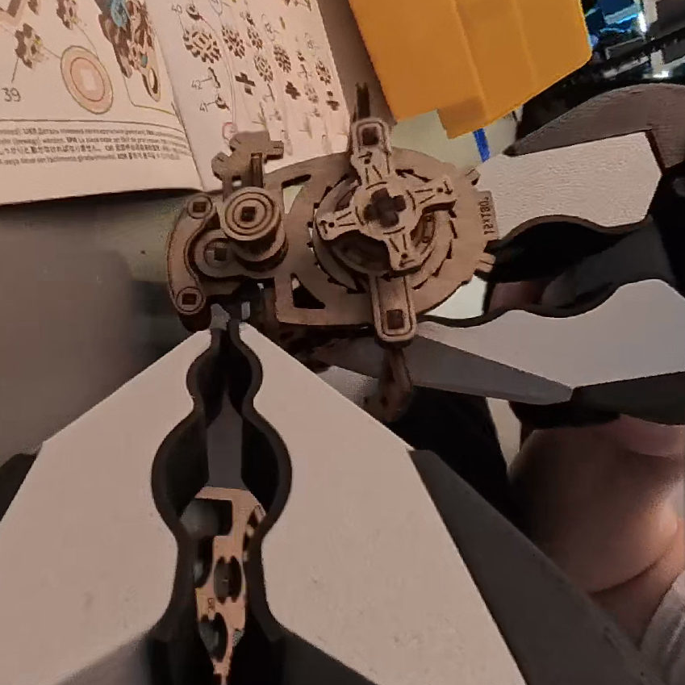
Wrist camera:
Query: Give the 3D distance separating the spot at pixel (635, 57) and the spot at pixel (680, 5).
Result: They're about 11.4 centimeters apart.
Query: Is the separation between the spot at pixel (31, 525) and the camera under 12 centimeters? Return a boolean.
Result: true
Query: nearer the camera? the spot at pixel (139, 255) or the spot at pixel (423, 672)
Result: The spot at pixel (423, 672) is in front.
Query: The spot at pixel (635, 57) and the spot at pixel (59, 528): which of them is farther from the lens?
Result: the spot at pixel (635, 57)
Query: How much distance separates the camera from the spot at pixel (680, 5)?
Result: Approximately 156.5 centimeters.
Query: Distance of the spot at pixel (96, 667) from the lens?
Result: Maybe 6.1 centimeters.
